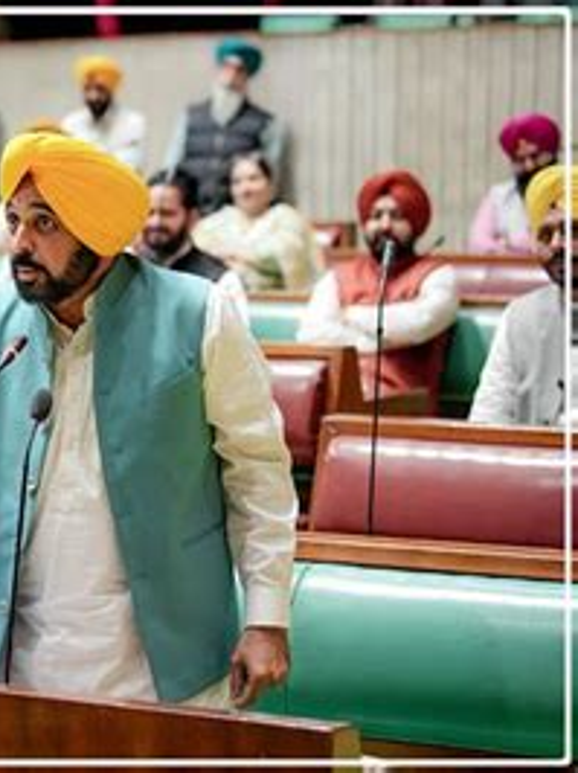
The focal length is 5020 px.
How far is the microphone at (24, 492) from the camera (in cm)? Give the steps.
Edge pixels: (50, 389), (9, 665)
Physical span across the view ≈ 34.8 cm
Apparent span = √((50 - 9)² + (665 - 389)²) = 279 px
Distance from the camera = focal length × physical span / apparent span = 5020 × 34.8 / 279 = 626.2 cm
